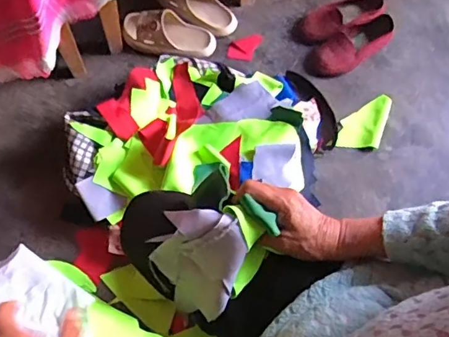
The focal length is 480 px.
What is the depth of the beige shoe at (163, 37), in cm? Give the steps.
Edges: (122, 33), (216, 40)
True size parallel to the image plane ~ 22.3 cm
Size in the image = sqrt((216 - 122)**2 + (40 - 33)**2) = 94 px
Distance = focal length * true size / size in the image = 480 * 22.3 / 94 = 113.9 cm
